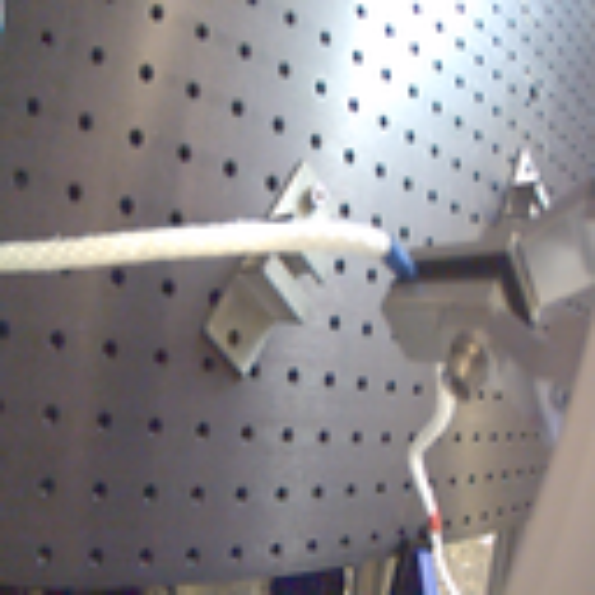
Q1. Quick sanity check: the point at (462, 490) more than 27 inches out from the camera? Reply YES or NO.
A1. NO

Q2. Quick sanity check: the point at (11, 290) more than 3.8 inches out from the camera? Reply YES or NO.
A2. YES

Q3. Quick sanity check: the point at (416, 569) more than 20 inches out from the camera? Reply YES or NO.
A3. NO

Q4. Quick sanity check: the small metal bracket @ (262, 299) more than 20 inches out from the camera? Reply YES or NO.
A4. NO

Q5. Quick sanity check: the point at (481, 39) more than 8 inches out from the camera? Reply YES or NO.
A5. YES

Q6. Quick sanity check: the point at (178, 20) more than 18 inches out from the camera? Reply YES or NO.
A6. NO

